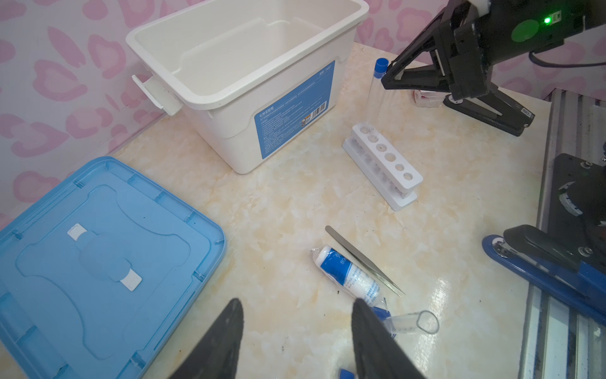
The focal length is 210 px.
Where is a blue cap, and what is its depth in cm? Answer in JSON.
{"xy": [382, 63], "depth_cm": 27.7}
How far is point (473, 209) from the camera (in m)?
0.34
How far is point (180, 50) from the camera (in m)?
0.38
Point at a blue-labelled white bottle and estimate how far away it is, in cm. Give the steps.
Location: (346, 274)
Opposite edges: (341, 285), (356, 265)
Apparent size = sqrt((356 - 341)**2 + (285 - 265)**2) = 25 px
True size ~ 3.1 cm
Distance from the camera = focal length * true size / apparent size = 210 * 3.1 / 25 = 26.0 cm
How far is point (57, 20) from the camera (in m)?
0.33
